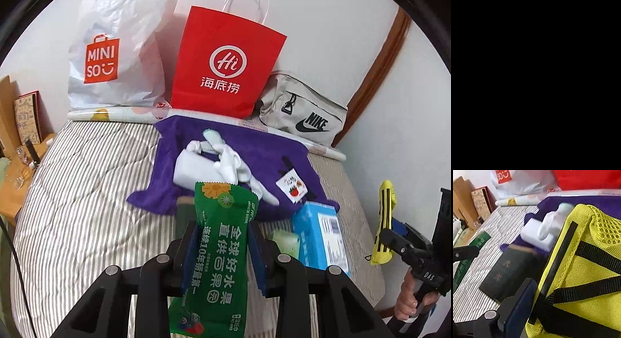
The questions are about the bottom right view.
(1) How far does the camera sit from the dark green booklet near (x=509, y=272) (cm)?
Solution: 31.1 cm.
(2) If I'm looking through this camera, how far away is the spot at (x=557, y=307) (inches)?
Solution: 3.9 in.
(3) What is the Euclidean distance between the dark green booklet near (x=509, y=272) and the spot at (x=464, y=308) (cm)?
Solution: 19.7 cm.
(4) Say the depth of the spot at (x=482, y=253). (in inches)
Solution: 20.2 in.
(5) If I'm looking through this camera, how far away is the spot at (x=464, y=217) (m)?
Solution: 1.219 m.
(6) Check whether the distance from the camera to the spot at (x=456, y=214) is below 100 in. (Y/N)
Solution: Y.
